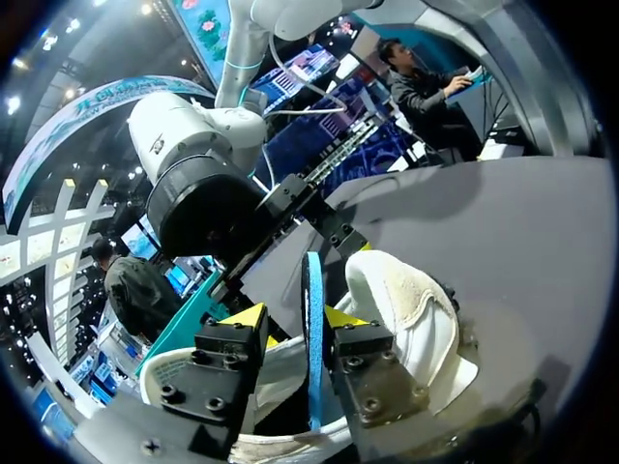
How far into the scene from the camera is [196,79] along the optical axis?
140.82 inches

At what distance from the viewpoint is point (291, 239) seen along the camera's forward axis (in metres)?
0.829

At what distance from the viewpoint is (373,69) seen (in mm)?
3345

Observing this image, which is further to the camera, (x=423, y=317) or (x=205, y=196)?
(x=205, y=196)

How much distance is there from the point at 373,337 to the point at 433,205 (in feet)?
0.899

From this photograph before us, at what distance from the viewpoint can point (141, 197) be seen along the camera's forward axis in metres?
5.168

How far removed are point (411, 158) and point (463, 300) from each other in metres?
2.763

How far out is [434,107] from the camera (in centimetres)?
81.0

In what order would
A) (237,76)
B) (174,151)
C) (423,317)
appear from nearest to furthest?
(423,317)
(174,151)
(237,76)

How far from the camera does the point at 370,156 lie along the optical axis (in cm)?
240.1

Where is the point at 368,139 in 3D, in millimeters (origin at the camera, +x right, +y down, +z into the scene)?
(834, -1167, 2335)

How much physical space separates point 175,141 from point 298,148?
233.9 cm

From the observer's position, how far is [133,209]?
200.30 inches

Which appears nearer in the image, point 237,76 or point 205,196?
point 205,196

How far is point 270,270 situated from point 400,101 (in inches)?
49.01

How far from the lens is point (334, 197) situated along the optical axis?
2.743 feet

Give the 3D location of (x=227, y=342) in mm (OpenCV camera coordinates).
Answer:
(-30, 45, 71)

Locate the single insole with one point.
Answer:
[312,290]
